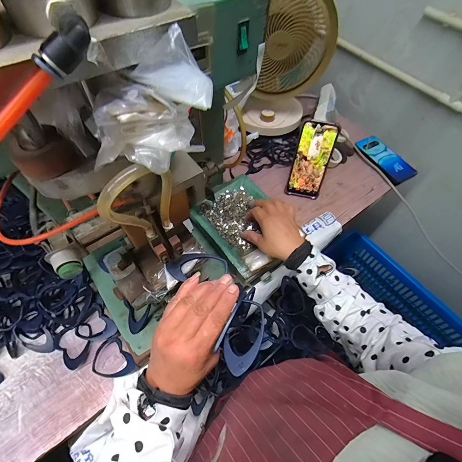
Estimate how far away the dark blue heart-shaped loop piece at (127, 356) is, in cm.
40.8
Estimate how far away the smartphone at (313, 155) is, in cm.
57.0
